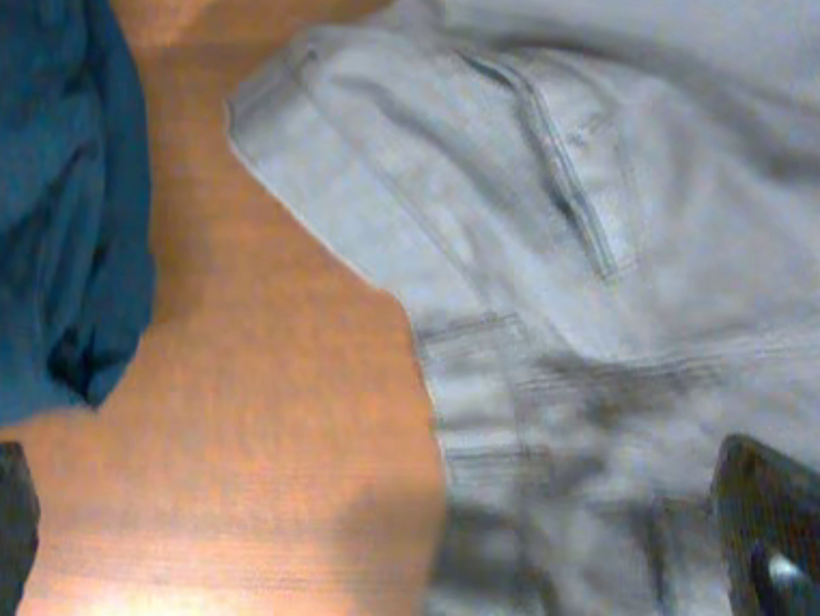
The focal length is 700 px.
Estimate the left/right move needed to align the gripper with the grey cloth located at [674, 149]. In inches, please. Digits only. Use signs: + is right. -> 4.4
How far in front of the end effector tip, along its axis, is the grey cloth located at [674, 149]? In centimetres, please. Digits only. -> 18.1
